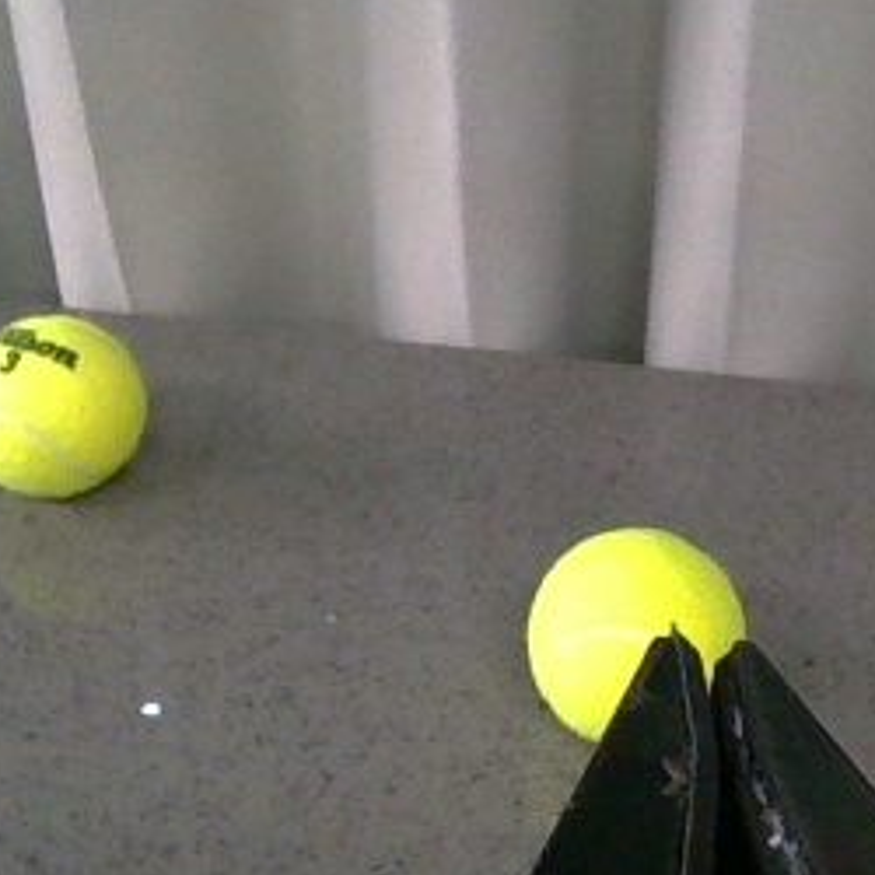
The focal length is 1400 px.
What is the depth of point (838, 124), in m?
0.560
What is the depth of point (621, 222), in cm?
62.2
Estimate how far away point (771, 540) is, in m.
0.525
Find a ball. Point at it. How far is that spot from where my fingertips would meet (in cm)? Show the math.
Where the fingertips would meet: pixel (670, 680), depth ~ 10.0 cm
Ball: pixel (50, 400), depth ~ 50.2 cm
Forward = object depth - fingertip depth = 50.2 - 10.0 = 40.2 cm
Right of the fingertips ~ -19.2 cm
Down from the fingertips ~ -1.0 cm
Distance = sqrt(forward**2 + right**2 + down**2) = sqrt(40.2**2 + (-19.2)**2 + (-1.0)**2) = 44.6 cm
